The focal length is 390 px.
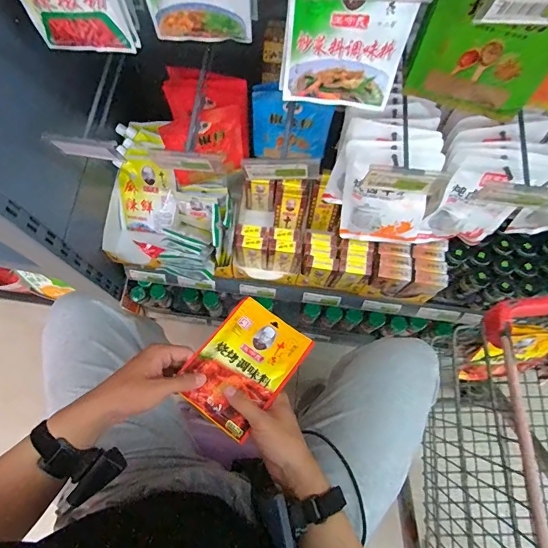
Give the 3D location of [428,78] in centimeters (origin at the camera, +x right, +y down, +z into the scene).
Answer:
(16.4, -20.9, 44.2)

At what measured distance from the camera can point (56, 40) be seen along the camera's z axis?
0.46 m

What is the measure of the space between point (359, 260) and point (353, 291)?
8.5 centimetres

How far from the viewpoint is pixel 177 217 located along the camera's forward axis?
0.83 m

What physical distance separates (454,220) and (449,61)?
0.27 m

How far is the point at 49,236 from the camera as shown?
0.61 m

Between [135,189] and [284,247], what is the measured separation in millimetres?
350

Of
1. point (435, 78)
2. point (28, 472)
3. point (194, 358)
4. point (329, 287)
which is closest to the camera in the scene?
point (28, 472)

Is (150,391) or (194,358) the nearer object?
(150,391)

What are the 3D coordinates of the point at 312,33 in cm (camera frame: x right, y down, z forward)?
(3.6, -23.0, 38.9)

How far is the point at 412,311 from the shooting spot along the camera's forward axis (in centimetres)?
86.4

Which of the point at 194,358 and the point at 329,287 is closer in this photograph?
the point at 194,358

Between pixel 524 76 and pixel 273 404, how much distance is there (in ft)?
1.43

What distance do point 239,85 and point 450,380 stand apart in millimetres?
612

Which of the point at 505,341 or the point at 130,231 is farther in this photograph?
the point at 130,231

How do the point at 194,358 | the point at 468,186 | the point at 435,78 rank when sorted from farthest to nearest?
1. the point at 468,186
2. the point at 194,358
3. the point at 435,78

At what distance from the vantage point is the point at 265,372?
501 mm

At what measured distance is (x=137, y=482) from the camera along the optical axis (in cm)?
51.5

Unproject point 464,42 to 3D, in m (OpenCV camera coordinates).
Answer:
(0.181, -0.220, 0.398)

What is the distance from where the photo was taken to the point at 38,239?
23.62 inches

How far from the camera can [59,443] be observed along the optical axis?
1.305 ft

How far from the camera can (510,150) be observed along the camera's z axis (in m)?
0.56

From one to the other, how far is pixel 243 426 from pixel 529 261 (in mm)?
644
